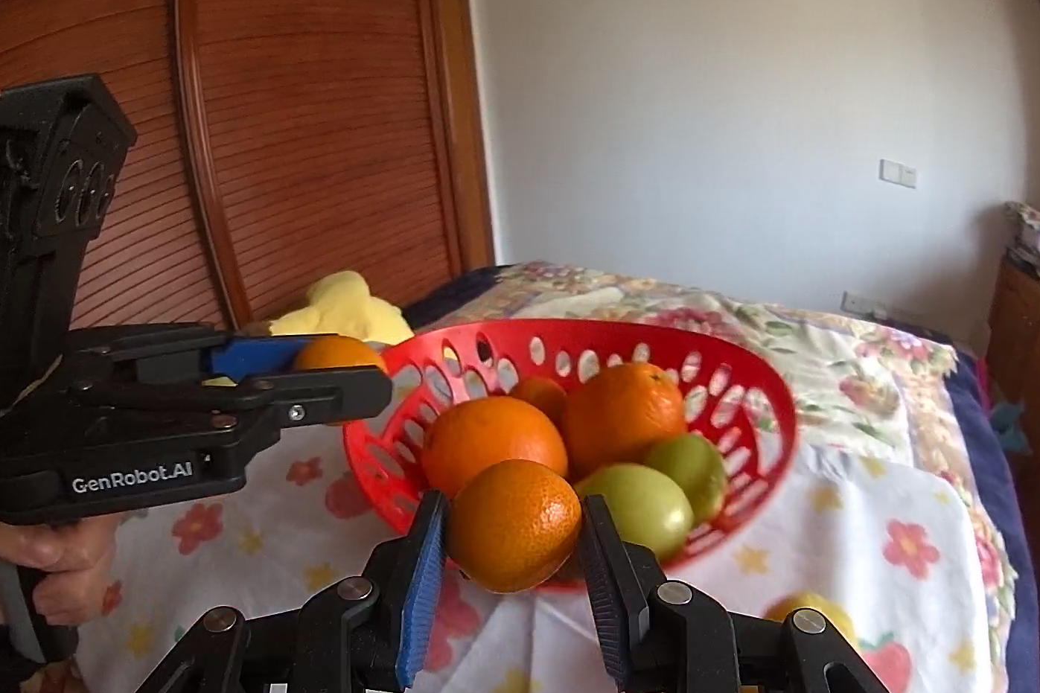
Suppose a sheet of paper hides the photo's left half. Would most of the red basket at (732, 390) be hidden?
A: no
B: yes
A

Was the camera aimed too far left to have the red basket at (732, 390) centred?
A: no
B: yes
B

